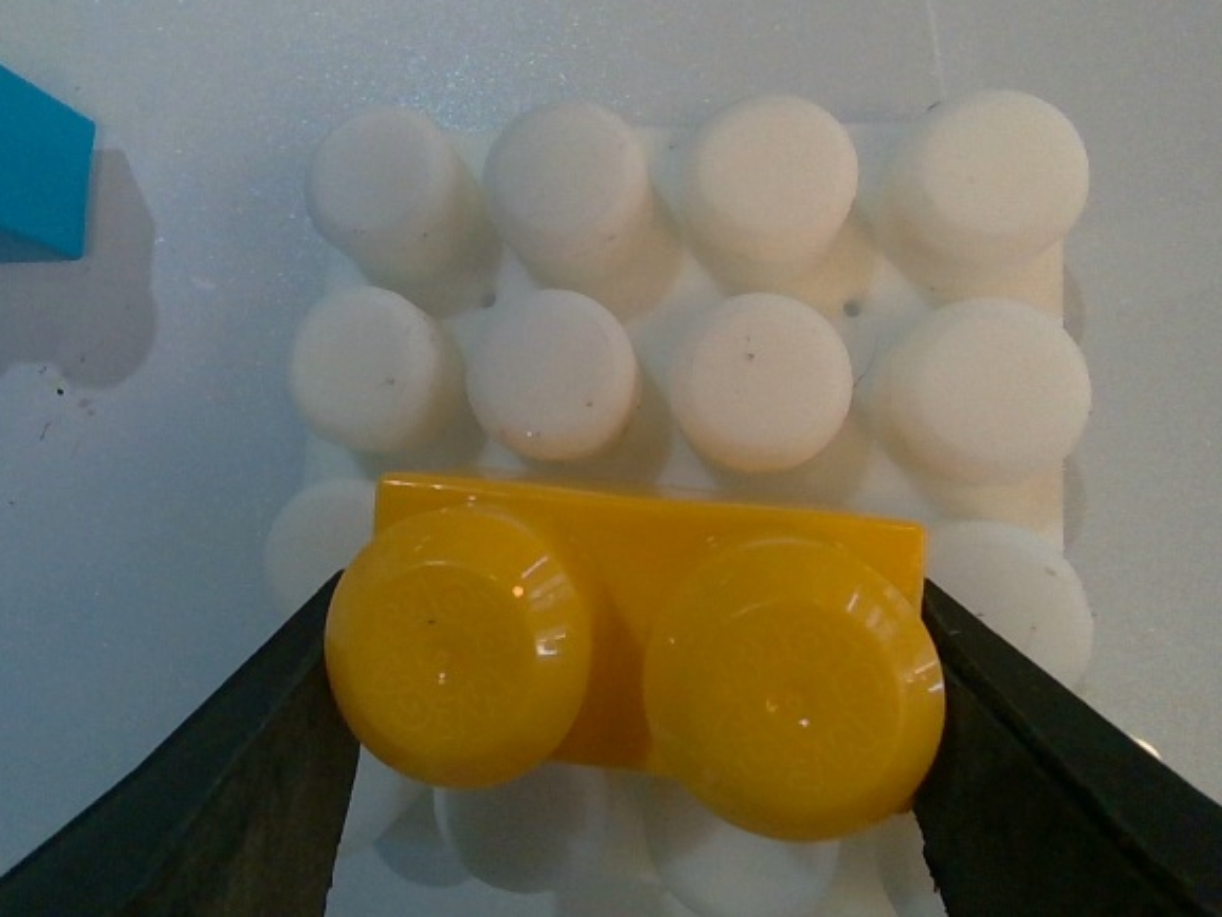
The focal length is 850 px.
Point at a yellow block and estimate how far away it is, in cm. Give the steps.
Pixel: (740, 651)
Edge pixels: (330, 626), (941, 688)
Apparent span = √((941 - 330)² + (688 - 626)²) = 614 px
True span ≈ 5.5 cm
Distance = focal length · true span / apparent span = 850 · 5.5 / 614 = 7.6 cm
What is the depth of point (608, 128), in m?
0.132
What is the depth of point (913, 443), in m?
0.120
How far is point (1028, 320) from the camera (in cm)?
11.7
